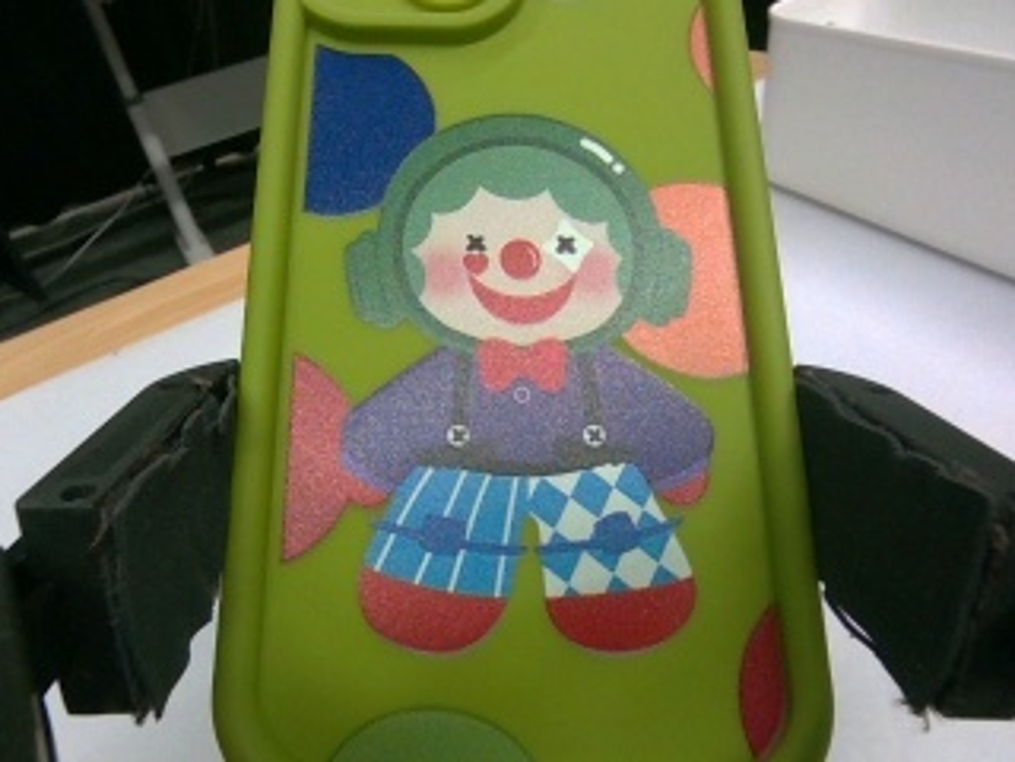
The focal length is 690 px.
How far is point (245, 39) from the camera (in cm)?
175.1
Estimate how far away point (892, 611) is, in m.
0.07
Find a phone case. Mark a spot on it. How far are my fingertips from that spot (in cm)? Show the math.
Where the fingertips would meet: pixel (506, 428), depth: about 11.4 cm
Phone case: pixel (518, 579), depth: about 8.1 cm
Ahead = object depth - fingertip depth = 8.1 - 11.4 = -3.3 cm
Right of the fingertips: about -0.1 cm
Down from the fingertips: about 1.6 cm
Distance = sqrt(ahead^2 + right^2 + down^2) = sqrt((-3.3)^2 + (-0.1)^2 + 1.6^2) = 3.7 cm
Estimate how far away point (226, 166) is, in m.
2.10
